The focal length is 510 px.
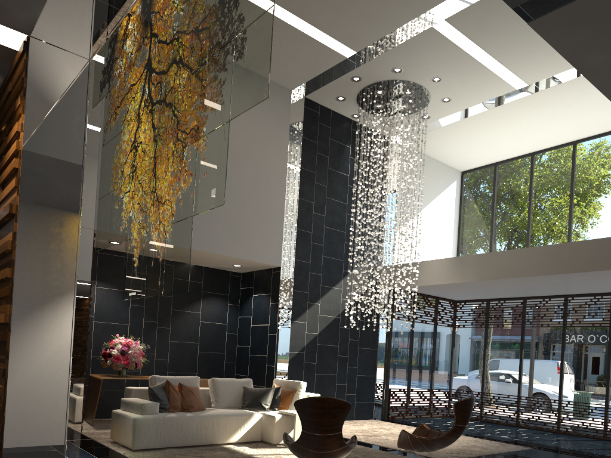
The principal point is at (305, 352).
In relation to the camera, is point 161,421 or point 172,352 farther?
point 172,352

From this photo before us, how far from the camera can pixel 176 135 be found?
13.5 feet

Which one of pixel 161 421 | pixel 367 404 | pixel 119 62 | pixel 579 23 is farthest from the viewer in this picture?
pixel 367 404

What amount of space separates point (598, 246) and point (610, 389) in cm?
326

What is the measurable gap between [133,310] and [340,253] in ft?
13.1

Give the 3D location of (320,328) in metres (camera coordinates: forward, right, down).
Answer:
(9.74, 0.29, -0.46)

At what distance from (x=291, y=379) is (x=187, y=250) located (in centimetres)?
566

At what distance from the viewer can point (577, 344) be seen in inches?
402

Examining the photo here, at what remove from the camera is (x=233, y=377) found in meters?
10.1

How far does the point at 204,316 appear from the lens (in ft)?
31.6

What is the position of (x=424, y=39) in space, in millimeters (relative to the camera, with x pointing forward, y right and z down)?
(7471, 1728, -4546)

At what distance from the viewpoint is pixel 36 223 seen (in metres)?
2.70

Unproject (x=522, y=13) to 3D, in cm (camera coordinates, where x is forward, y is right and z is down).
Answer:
(226, 95, -149)

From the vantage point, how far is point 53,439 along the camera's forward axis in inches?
110

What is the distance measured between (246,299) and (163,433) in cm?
429

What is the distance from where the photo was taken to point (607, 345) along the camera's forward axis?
9.78 meters

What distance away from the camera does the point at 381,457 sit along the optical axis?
6545mm

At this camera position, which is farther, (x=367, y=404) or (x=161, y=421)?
(x=367, y=404)

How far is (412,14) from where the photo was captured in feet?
22.8

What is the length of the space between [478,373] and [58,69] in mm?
10729

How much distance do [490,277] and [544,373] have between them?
9.38 feet

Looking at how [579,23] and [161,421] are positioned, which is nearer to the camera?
[579,23]

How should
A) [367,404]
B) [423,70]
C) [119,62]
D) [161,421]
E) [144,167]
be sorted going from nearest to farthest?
[144,167] < [119,62] < [161,421] < [423,70] < [367,404]
